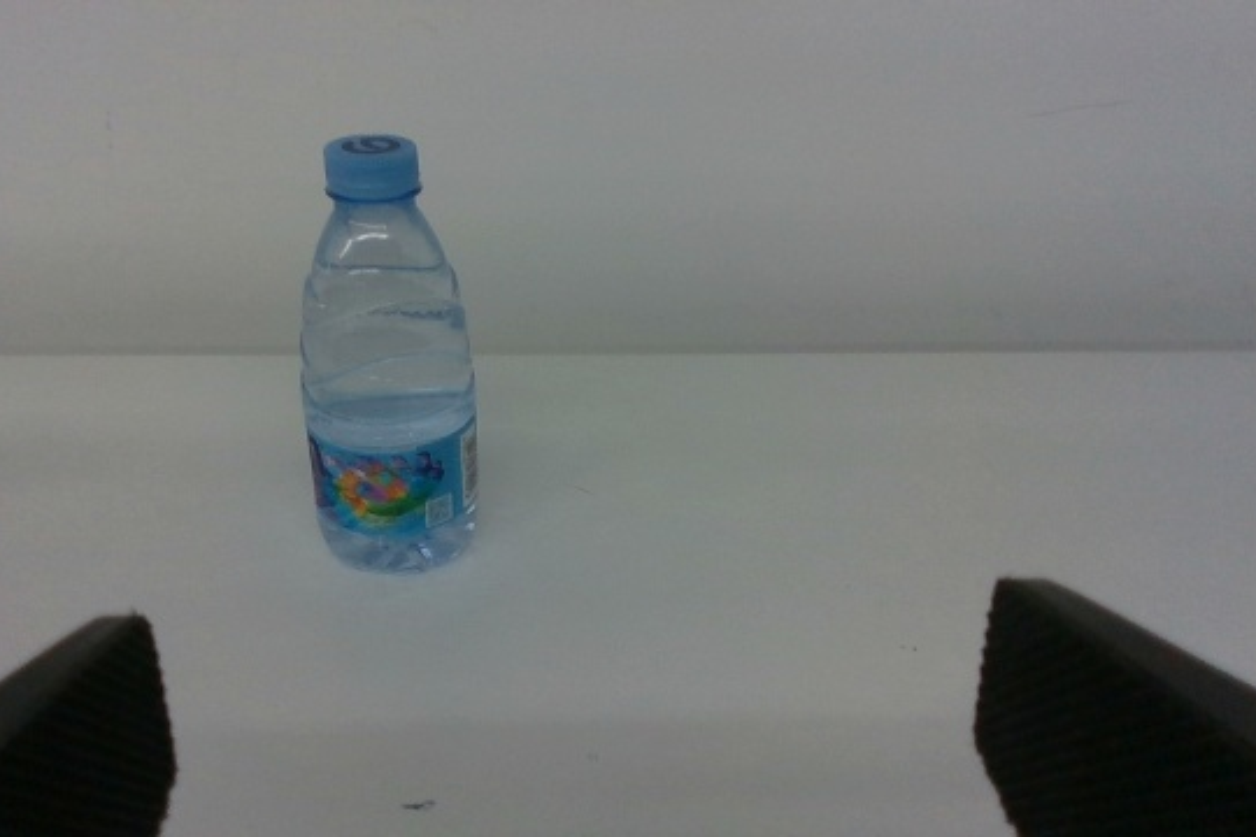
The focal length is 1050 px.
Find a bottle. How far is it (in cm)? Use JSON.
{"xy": [384, 340], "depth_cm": 36.2}
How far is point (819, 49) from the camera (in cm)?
56.4
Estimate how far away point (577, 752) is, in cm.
34.5
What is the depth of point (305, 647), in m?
0.388
